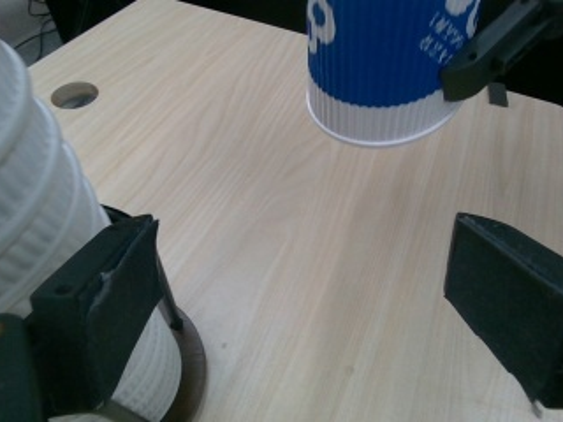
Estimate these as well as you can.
what is distance between the surface at column 157, row 204 and the cup @ column 386, row 72
In centimetres, please. -> ~23.4 centimeters
what is distance between the surface at column 266, row 329 and the surface at column 159, row 164
In centimetres, please. -> ~18.6 centimeters
what is distance between the surface at column 57, row 67 and the surface at column 259, row 312
In centimetres, please. -> ~38.3 centimeters
what is distance between the surface at column 525, row 115 and the surface at column 541, row 187
In centimetres, please. -> ~11.9 centimeters
Camera distance of the surface at column 266, row 329, in centimetres? -> ~26.7 centimeters
Depth check: which is nearer the camera, the cup @ column 386, row 72 or the surface at column 157, row 204? -> the cup @ column 386, row 72
depth of the surface at column 57, row 67
In centimetres, please. -> ~43.7 centimeters
What is the range offset of the surface at column 525, row 115 behind the surface at column 259, row 312, in centimetres? -> ~17.8 centimeters
